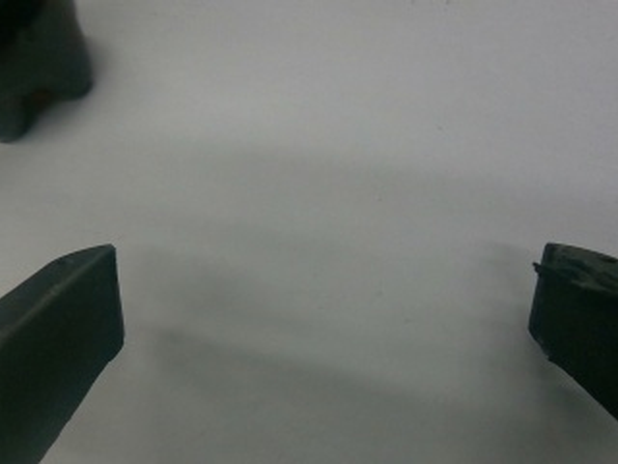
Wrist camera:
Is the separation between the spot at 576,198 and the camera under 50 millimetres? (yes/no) no
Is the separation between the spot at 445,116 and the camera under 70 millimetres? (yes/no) no
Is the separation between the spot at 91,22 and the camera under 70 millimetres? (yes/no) no
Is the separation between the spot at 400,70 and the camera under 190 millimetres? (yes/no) yes
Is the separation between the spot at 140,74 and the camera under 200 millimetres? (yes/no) yes
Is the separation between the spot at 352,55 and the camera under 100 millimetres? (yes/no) no
